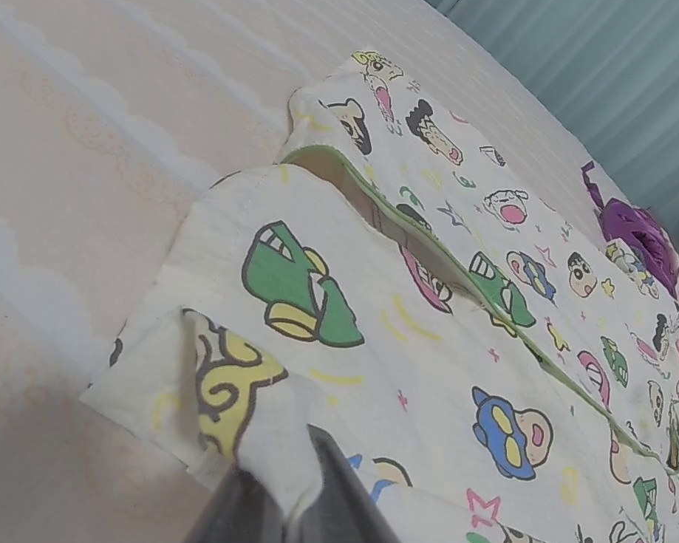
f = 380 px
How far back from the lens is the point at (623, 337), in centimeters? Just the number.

32.2

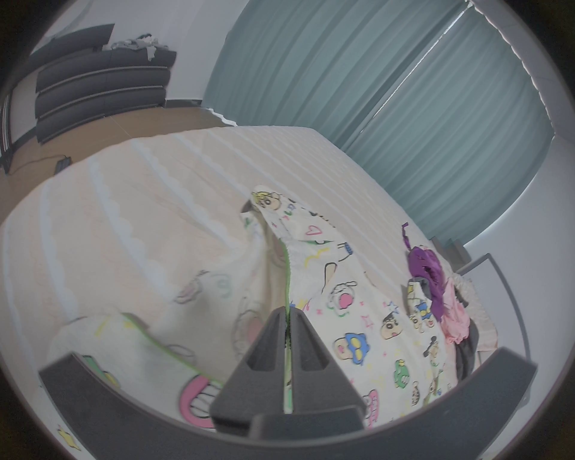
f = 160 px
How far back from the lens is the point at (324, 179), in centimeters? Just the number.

41.0

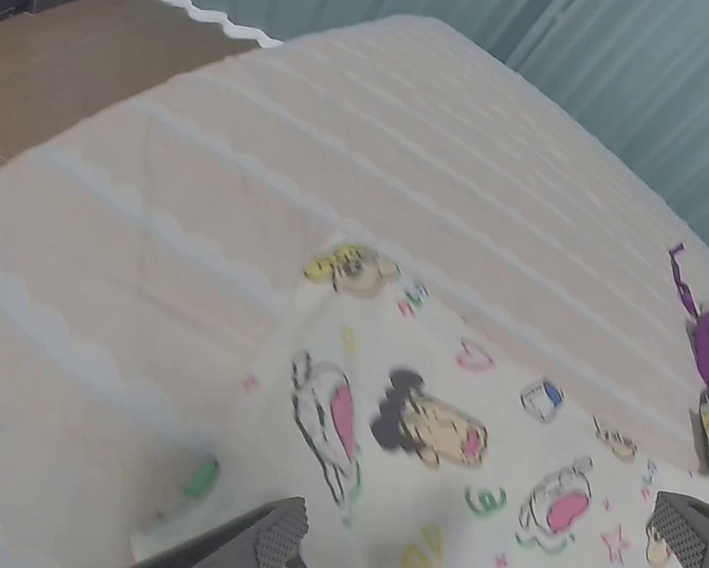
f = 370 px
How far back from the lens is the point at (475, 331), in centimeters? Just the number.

22.3

